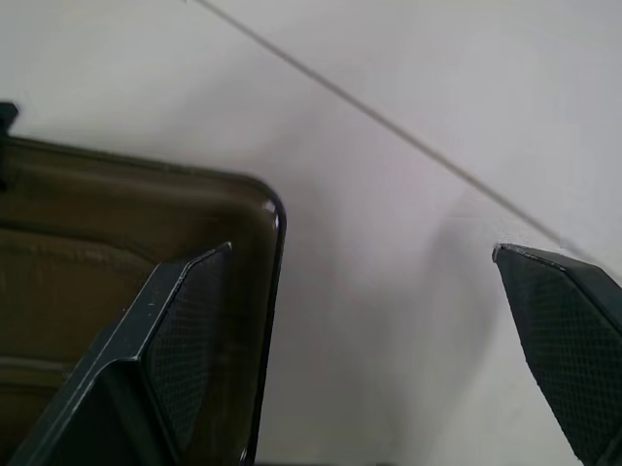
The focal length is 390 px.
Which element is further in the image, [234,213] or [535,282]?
[234,213]

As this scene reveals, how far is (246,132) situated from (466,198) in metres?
0.080

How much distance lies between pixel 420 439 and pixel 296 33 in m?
0.150

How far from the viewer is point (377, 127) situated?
142 mm

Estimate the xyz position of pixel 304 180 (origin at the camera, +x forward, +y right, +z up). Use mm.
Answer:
(126, -1, 18)

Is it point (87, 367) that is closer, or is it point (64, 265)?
point (87, 367)

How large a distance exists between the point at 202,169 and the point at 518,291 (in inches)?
3.56

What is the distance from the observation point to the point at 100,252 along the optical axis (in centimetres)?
10.2

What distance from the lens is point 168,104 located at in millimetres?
129

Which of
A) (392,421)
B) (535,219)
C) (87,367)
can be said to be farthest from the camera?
(535,219)

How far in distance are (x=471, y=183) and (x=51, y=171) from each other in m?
0.136

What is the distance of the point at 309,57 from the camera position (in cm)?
15.0

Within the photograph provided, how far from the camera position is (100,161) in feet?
0.351

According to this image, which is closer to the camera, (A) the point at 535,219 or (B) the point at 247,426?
(B) the point at 247,426

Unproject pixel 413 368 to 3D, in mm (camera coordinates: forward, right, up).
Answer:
(110, 31, -39)

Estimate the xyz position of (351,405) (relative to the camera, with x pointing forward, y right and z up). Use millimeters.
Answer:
(102, 12, -46)

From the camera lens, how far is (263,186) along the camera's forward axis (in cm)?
11.9

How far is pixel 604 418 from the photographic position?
6.2 cm

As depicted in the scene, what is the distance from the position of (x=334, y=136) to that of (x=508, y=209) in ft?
0.221

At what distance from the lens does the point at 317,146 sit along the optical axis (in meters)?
0.134

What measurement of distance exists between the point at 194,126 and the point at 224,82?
24 mm

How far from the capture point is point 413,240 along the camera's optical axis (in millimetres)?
125

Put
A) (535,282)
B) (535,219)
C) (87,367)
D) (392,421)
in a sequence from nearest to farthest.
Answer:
1. (87,367)
2. (535,282)
3. (392,421)
4. (535,219)
